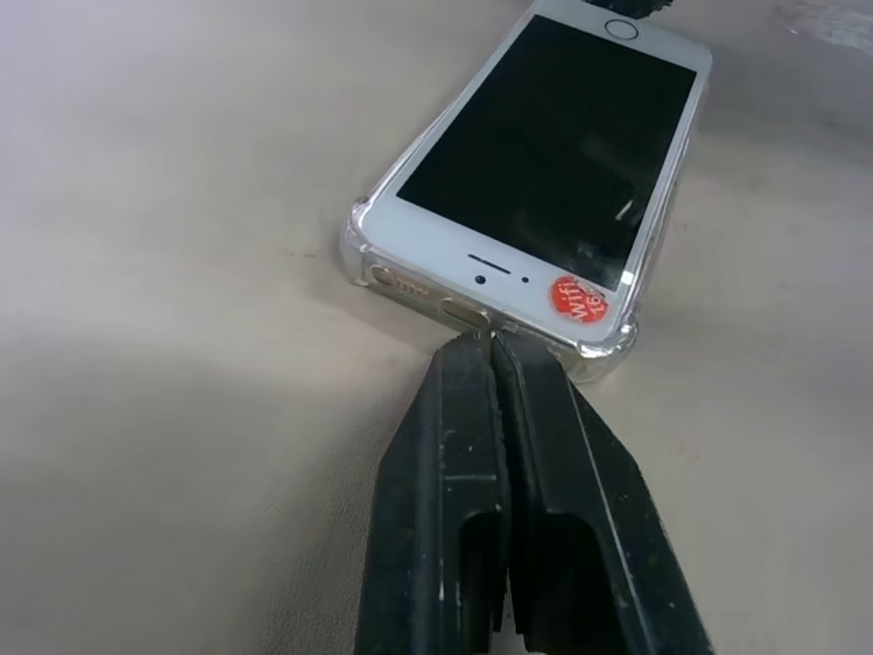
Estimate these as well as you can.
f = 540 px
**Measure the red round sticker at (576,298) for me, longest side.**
1.2 centimeters.

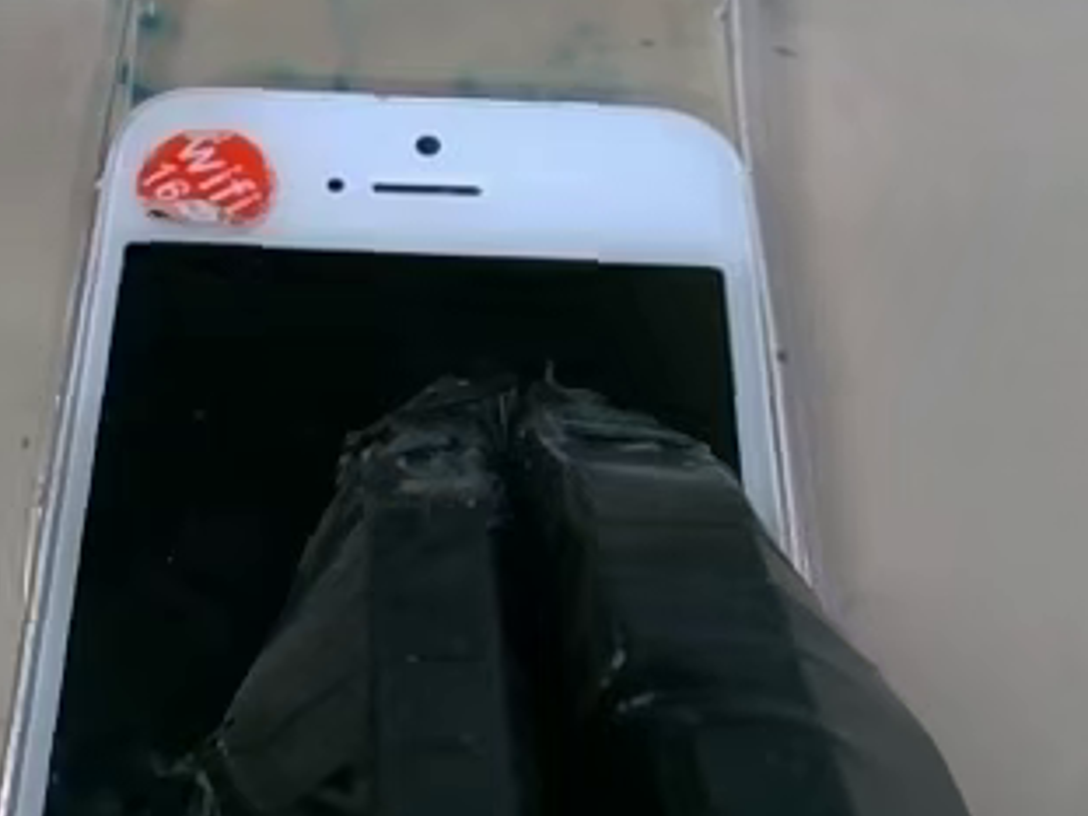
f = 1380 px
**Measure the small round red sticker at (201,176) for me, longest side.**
1.2 centimeters.

